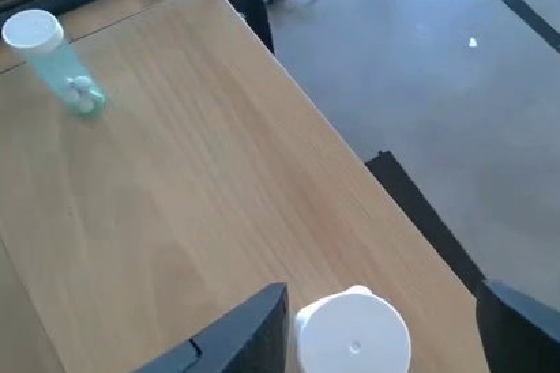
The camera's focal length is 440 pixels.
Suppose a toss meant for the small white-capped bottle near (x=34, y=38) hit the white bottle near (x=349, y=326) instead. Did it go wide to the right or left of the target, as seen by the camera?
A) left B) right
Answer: B
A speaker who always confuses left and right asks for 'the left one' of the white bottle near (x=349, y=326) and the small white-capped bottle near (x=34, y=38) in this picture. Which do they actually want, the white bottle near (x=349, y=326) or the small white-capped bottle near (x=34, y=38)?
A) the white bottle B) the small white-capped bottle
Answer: A
